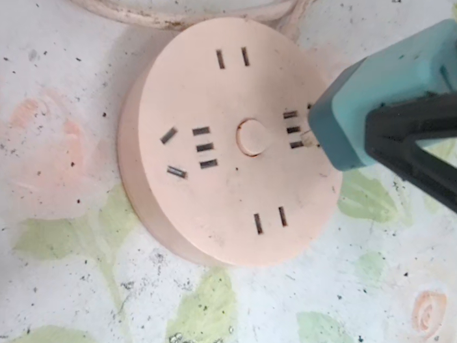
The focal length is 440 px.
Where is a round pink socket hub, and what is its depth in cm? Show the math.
Location: (225, 167)
Edge pixels: (205, 21), (246, 265)
Size in the image = sqrt((246 - 205)^2 + (265 - 21)^2) = 247 px
Real size ≈ 9.6 cm
Depth = focal length * real size / size in the image = 440 * 9.6 / 247 = 17.1 cm
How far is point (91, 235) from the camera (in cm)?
18.1
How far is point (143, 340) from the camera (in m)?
0.184
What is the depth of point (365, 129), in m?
0.141
